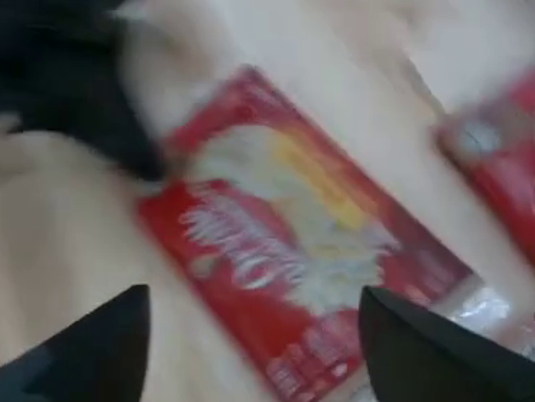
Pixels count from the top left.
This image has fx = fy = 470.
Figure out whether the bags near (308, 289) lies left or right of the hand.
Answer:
right
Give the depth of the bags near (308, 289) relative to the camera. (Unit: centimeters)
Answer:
21.4
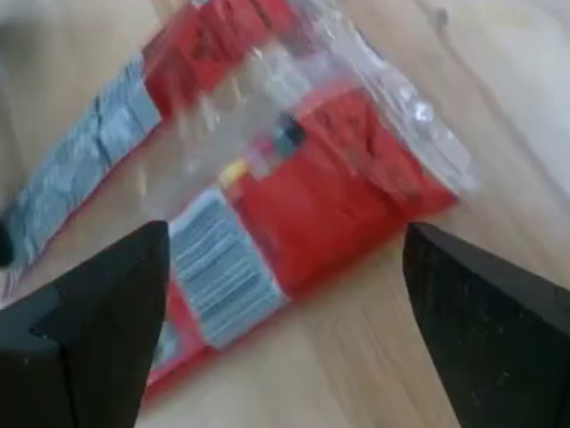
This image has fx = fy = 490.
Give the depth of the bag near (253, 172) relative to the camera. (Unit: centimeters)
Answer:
14.9
